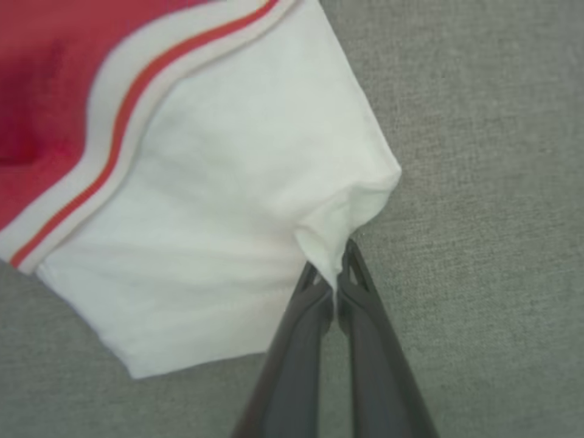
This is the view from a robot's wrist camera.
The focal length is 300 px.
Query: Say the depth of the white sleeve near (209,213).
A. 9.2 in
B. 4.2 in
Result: B. 4.2 in
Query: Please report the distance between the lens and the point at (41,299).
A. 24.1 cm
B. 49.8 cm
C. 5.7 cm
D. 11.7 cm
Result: D. 11.7 cm
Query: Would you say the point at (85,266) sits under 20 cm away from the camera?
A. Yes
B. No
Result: A. Yes
